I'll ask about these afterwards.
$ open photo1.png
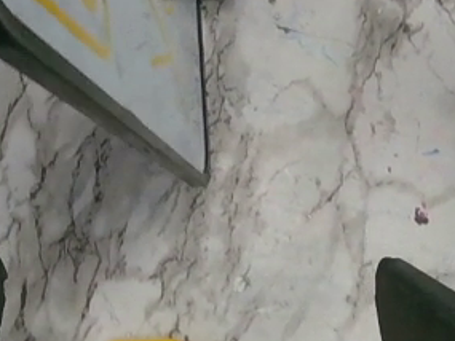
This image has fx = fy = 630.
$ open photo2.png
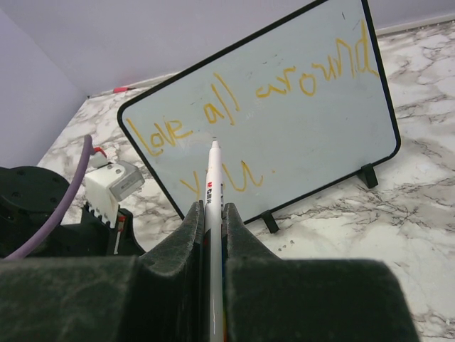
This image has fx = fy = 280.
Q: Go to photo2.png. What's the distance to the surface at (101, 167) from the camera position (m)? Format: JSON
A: {"value_m": 0.325}
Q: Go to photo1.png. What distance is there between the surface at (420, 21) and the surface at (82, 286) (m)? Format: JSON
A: {"value_m": 0.231}
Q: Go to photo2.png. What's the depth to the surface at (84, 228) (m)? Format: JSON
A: {"value_m": 0.317}
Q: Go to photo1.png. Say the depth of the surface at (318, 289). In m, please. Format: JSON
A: {"value_m": 0.305}
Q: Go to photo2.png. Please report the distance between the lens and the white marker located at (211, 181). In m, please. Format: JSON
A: {"value_m": 0.155}
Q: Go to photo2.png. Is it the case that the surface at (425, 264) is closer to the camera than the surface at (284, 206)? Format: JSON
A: {"value": true}
